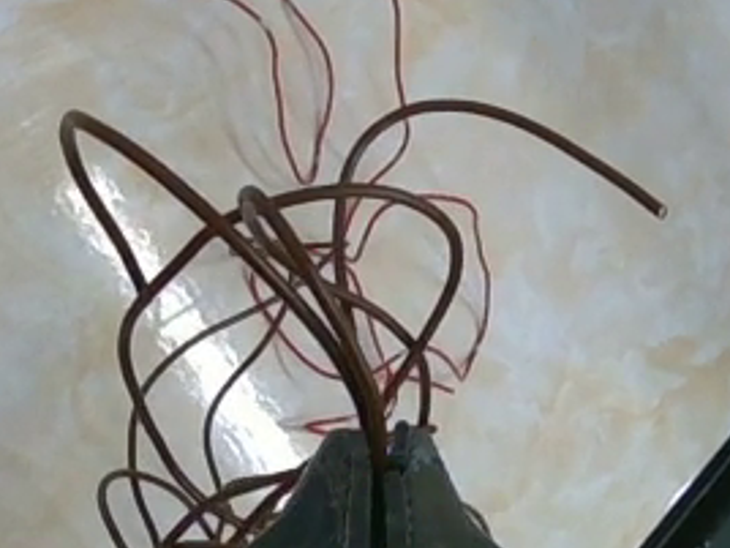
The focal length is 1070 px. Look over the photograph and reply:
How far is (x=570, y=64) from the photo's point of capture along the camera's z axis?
39.1 cm

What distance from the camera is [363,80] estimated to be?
1.128 ft

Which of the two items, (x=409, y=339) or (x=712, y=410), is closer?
(x=409, y=339)

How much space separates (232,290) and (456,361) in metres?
0.082

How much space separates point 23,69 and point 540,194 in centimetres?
17.9

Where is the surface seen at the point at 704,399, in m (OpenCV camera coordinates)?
(0.131, 0.049, 0.408)

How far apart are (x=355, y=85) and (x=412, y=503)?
24.4cm

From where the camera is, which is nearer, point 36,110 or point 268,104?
point 36,110

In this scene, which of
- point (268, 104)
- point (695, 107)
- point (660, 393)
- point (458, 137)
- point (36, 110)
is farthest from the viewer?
point (695, 107)

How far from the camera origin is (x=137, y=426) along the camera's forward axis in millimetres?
293

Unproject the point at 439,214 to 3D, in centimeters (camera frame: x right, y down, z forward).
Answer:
(2.4, -1.9, 34.8)

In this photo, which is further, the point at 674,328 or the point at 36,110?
the point at 674,328

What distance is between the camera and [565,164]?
1.260 ft

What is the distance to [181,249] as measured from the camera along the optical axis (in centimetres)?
30.5

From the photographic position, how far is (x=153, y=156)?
304mm

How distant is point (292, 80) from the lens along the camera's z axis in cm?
33.1

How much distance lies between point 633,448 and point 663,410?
21 millimetres

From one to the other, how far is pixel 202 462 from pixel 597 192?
18.0 cm

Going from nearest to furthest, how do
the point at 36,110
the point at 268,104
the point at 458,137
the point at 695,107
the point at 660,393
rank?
the point at 36,110 → the point at 268,104 → the point at 458,137 → the point at 660,393 → the point at 695,107

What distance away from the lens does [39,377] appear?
0.281 m

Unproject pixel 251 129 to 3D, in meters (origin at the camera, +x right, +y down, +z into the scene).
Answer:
(-0.034, -0.043, 0.322)

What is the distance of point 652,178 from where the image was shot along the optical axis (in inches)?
16.00

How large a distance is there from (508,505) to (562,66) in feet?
0.519
